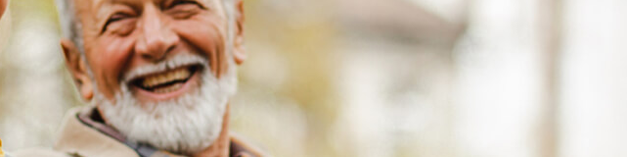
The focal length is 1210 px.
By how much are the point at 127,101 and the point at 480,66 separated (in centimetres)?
1661

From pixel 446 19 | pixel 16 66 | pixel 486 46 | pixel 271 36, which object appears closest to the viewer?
pixel 16 66

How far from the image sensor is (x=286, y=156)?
966cm

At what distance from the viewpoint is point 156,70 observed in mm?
2679

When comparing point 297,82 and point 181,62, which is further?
point 297,82

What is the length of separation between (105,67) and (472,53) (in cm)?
1322

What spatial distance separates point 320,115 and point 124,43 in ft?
37.2

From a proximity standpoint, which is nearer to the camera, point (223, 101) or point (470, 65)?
point (223, 101)

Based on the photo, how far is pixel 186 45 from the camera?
270cm

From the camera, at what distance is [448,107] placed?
33.0 ft

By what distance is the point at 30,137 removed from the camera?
878cm

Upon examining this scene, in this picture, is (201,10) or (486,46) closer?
(201,10)

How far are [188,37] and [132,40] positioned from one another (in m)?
0.13

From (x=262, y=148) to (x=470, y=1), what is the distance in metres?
6.50

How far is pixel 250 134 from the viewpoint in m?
10.3

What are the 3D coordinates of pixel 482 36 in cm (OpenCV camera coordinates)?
(230, -57, 1657)

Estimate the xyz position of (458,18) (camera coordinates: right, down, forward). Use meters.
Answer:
(2.77, -1.16, 23.26)

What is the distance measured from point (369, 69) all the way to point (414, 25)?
1.92 metres

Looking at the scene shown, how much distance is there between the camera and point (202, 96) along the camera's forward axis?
2711 millimetres

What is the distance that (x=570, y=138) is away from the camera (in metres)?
21.5

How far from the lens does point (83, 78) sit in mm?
2799

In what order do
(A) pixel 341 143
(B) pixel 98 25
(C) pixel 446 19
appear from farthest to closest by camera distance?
(C) pixel 446 19 > (A) pixel 341 143 > (B) pixel 98 25

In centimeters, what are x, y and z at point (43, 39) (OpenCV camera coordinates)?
(-185, -26, 819)
